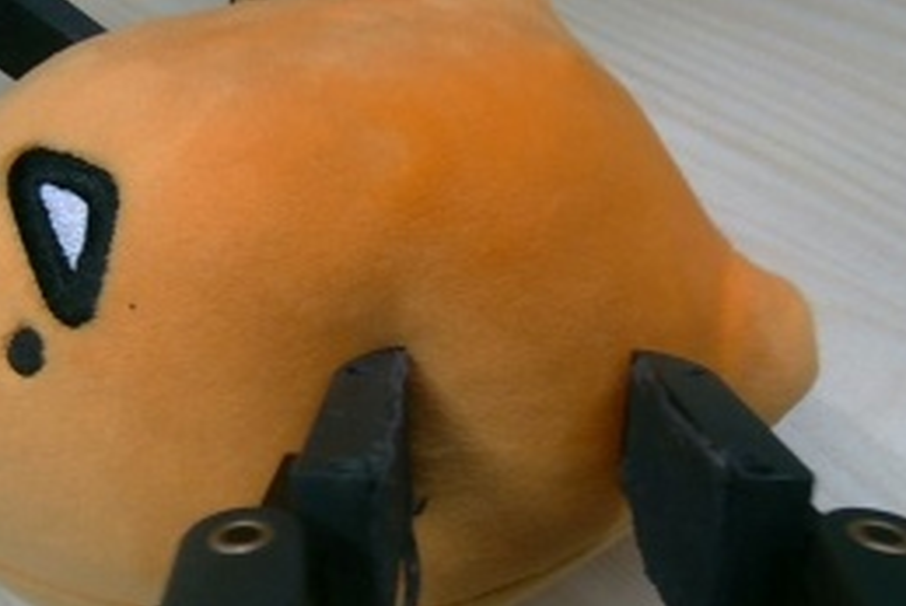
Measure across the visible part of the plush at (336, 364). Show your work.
Real size ≈ 9.7 cm
Endpoints: (92, 40), (514, 599)
Apparent size = √((514 − 92)² + (599 − 40)²) = 700 px
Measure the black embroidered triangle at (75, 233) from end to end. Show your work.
Real size ≈ 1.9 cm
Endpoints: (48, 151), (97, 297)
Apparent size = √((97 − 48)² + (297 − 151)²) = 154 px
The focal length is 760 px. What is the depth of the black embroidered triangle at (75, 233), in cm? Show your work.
Distance = focal length × real size ÷ apparent size = 760 × 1.9 ÷ 154 = 9.4 cm
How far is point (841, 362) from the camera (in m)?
0.179
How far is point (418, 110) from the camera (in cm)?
9.1
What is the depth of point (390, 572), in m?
0.075
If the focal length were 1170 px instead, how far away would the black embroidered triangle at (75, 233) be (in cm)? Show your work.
Distance = focal length × real size ÷ apparent size = 1170 × 1.9 ÷ 154 = 14.4 cm
